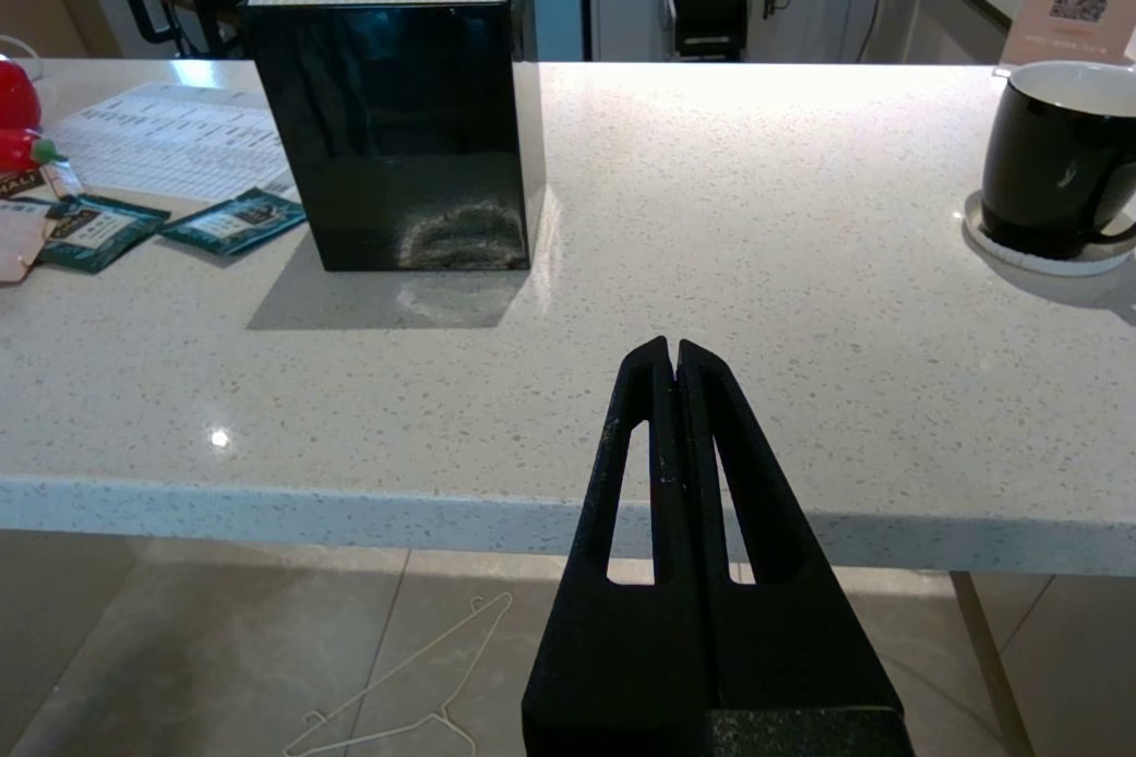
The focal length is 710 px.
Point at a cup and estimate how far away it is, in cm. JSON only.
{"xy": [1088, 116], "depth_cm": 38.3}
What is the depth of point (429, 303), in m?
0.431
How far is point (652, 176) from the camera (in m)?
0.554
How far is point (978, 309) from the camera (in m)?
0.415
